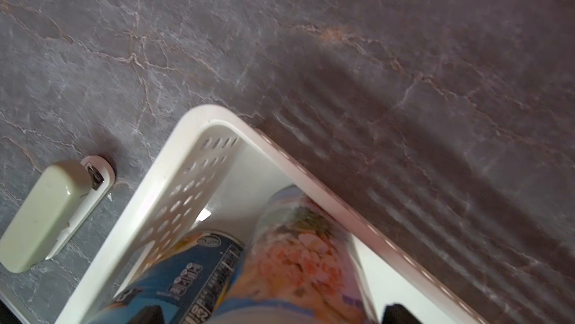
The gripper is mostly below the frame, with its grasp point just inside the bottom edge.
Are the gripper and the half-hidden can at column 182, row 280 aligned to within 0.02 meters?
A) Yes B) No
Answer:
B)
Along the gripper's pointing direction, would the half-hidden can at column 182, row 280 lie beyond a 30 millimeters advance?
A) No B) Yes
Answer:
B)
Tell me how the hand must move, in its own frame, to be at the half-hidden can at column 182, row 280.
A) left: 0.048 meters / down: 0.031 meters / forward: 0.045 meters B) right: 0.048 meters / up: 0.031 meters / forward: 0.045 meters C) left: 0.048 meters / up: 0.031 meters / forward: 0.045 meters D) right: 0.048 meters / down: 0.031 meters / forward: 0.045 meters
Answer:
A)
